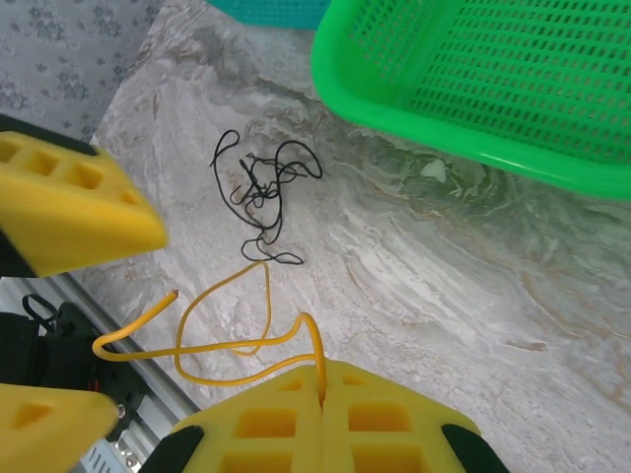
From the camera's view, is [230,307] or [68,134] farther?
[68,134]

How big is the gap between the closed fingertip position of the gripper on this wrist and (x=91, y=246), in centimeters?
9.7

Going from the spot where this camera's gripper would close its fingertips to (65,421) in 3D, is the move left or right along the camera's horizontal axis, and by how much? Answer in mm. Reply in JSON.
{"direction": "left", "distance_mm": 55}

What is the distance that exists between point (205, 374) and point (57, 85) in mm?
517

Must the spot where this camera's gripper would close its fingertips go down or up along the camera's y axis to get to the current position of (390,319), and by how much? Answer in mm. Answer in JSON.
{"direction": "down", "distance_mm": 30}

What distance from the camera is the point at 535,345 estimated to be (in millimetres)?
255

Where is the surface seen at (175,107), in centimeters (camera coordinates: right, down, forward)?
(-18.9, -17.2, 51.0)

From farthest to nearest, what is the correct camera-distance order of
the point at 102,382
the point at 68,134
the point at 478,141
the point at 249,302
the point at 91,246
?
the point at 68,134
the point at 102,382
the point at 249,302
the point at 478,141
the point at 91,246

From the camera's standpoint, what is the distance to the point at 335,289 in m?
0.334

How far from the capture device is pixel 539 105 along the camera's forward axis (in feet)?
0.948

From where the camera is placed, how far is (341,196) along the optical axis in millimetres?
355

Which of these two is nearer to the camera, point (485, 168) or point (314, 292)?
point (485, 168)

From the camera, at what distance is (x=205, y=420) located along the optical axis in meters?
0.066

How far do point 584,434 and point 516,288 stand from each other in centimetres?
9.4

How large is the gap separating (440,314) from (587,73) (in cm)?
20.6

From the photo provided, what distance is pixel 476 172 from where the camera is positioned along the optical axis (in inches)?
11.90

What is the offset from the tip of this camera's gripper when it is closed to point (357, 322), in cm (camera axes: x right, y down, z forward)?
(3.2, 3.5, 22.4)

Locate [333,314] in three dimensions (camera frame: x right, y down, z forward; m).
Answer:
(0.014, 0.066, 0.329)

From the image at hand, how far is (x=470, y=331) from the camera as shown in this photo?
0.275 m

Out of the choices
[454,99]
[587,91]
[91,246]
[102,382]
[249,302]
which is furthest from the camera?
[102,382]

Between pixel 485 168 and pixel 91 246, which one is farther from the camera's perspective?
pixel 485 168

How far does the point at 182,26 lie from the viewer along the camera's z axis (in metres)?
0.554

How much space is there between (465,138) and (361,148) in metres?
0.154

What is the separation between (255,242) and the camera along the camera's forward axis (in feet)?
1.274

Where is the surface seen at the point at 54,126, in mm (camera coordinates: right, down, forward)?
(-417, -176, 606)

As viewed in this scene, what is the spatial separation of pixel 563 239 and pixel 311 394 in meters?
0.256

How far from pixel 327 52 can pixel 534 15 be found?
0.576ft
